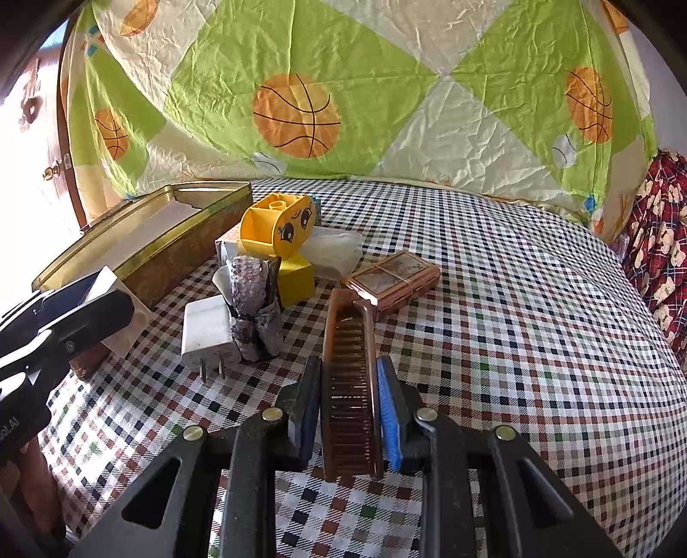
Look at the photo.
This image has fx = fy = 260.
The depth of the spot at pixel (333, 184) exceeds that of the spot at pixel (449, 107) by 4.5 inches.
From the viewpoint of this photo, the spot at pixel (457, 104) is 12.0 inches away.
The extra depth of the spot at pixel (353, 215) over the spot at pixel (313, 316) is 5.5 inches.
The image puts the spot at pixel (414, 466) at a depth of 2.5 inches.
